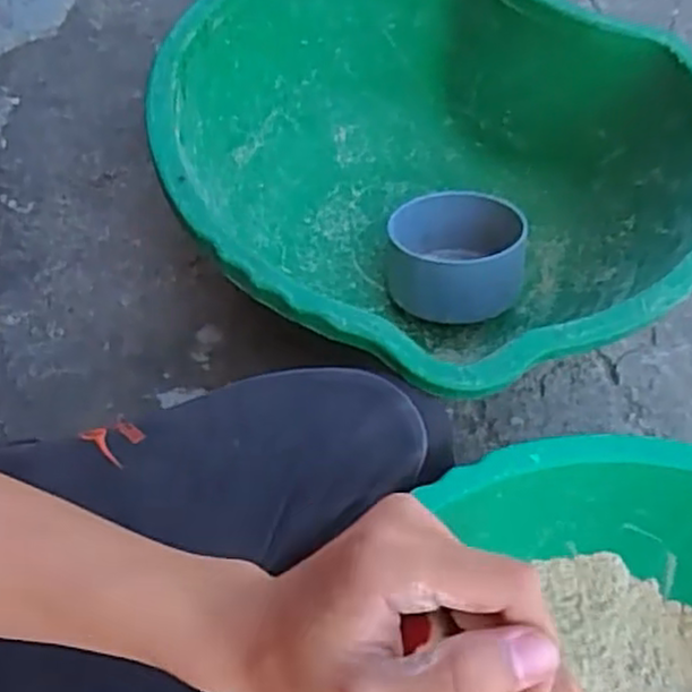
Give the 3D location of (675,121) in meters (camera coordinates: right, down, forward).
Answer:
(0.282, -0.193, 0.735)

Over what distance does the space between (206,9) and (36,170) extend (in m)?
0.26

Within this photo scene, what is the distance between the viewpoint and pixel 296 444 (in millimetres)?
478

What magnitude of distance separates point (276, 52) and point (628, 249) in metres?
0.38

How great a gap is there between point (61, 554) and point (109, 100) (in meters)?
0.69

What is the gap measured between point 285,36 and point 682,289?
44.4 cm

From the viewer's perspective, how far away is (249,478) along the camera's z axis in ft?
1.52

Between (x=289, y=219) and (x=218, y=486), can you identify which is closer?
(x=218, y=486)

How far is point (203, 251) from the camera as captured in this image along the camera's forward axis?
0.79 metres

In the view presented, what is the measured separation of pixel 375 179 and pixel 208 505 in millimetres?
508

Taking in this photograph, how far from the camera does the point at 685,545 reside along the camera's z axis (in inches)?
22.24

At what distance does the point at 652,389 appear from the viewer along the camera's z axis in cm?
77.3

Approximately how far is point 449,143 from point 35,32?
513 millimetres

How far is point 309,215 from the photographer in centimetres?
82.3

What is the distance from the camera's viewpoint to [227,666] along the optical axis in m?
0.29

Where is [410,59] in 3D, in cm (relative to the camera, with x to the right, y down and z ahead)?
(6.3, -29.1, 83.9)

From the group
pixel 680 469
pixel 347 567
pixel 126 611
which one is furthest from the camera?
pixel 680 469

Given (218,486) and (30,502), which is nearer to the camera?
(30,502)

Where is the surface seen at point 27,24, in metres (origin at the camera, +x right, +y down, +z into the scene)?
(-0.388, -0.391, 0.962)

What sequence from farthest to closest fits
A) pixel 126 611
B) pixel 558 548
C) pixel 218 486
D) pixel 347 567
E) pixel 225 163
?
pixel 225 163, pixel 558 548, pixel 218 486, pixel 126 611, pixel 347 567

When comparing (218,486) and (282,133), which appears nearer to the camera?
(218,486)

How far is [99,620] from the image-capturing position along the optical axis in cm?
31.1

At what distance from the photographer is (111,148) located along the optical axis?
0.85 metres
